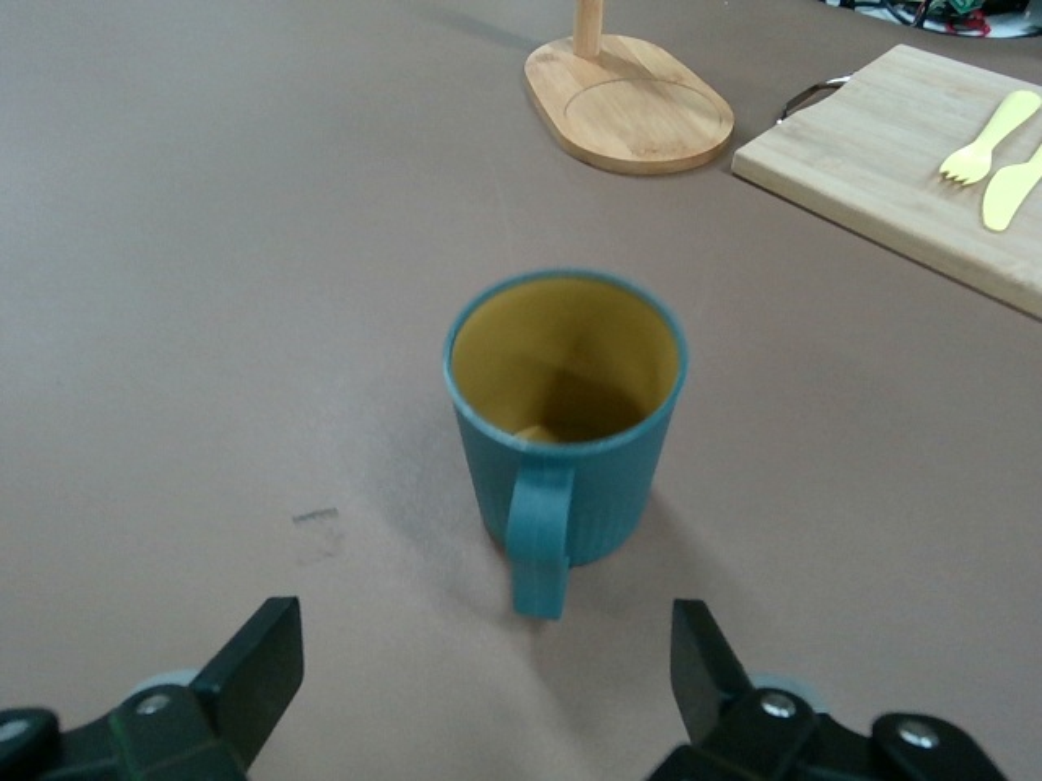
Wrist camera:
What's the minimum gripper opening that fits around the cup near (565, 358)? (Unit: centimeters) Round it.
7 centimeters.
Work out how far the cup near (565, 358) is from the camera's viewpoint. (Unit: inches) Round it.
10 inches.
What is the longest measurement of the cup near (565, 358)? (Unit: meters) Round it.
0.12 meters.
